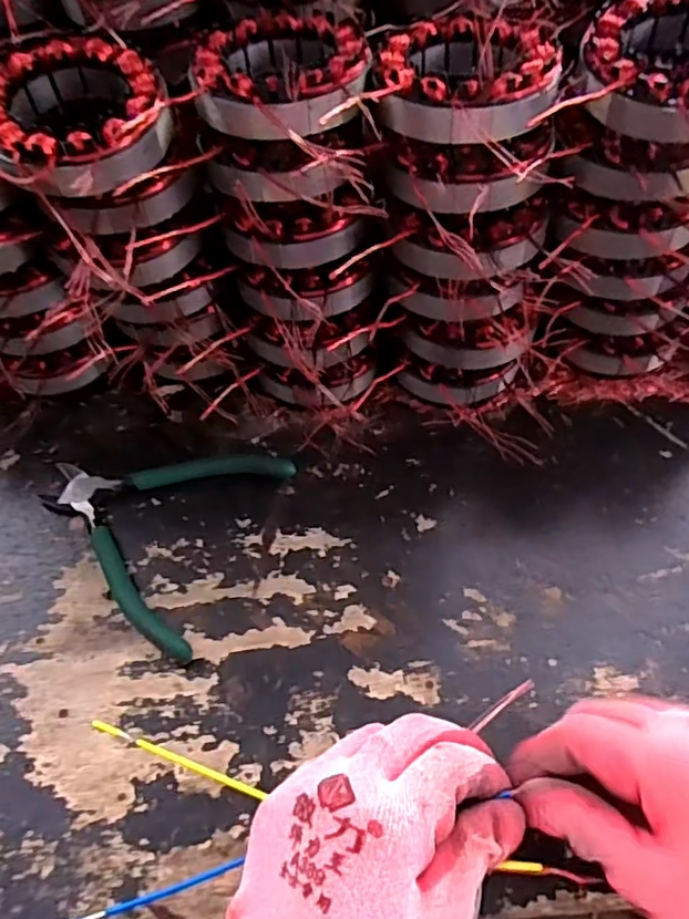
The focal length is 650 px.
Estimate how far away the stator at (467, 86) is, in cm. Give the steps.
Endpoints: (372, 78), (560, 78)
True size ≈ 8.9 cm
Size in the image = 560 - 372 = 188 px
Distance from the camera = focal length · true size / size in the image = 650 · 8.9 / 188 = 30.8 cm
